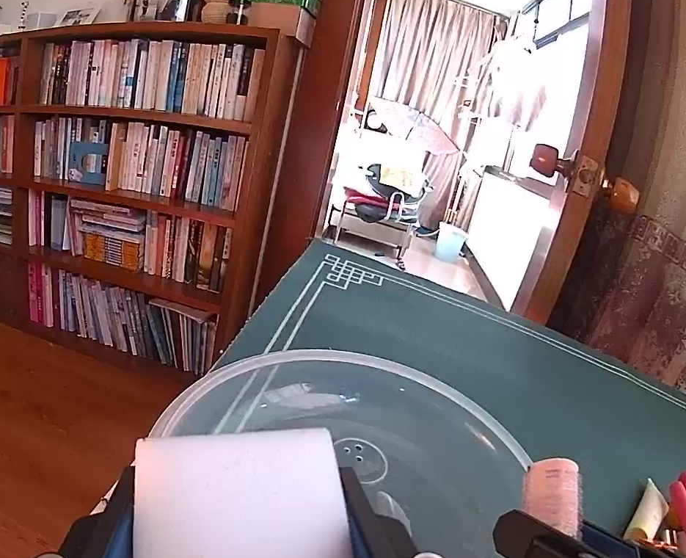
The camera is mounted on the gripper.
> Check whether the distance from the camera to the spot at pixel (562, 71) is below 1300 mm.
nope
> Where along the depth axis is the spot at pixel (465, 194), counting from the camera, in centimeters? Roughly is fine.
Estimated at 427 cm.
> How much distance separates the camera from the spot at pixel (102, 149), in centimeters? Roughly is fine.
Looks like 117 cm.
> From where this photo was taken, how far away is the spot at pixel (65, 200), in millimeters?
I'd say 1227 mm.
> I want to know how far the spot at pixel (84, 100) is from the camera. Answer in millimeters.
The camera is 1128 mm from the spot at pixel (84, 100).
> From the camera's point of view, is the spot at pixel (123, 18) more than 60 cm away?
yep
